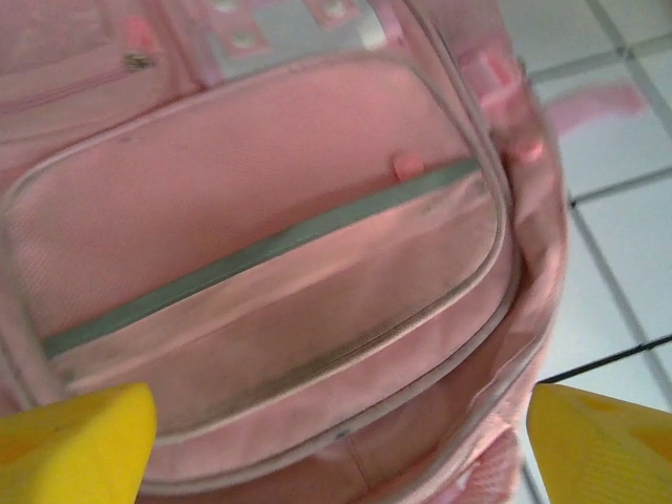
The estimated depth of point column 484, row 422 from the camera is 17.0 centimetres.
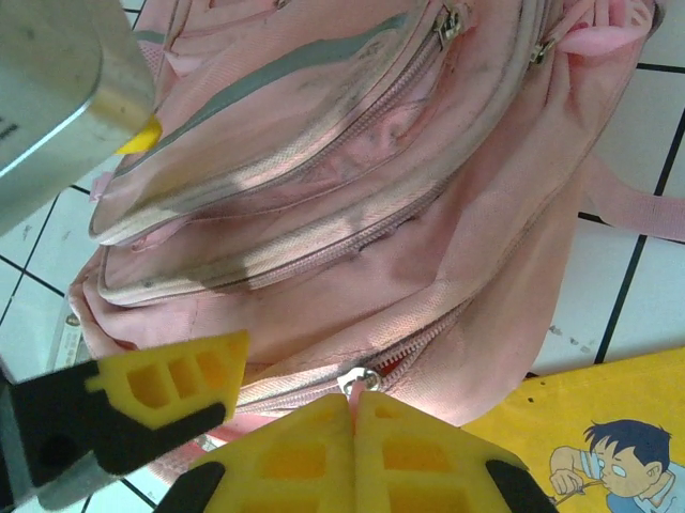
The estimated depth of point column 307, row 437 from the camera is 7.1 centimetres.
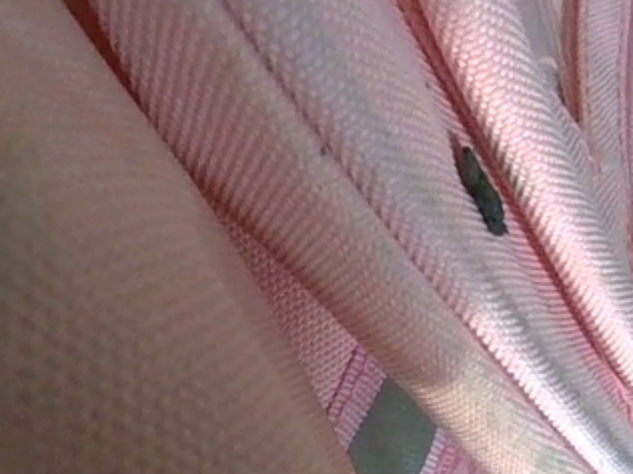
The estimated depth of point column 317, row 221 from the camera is 9.6 centimetres.
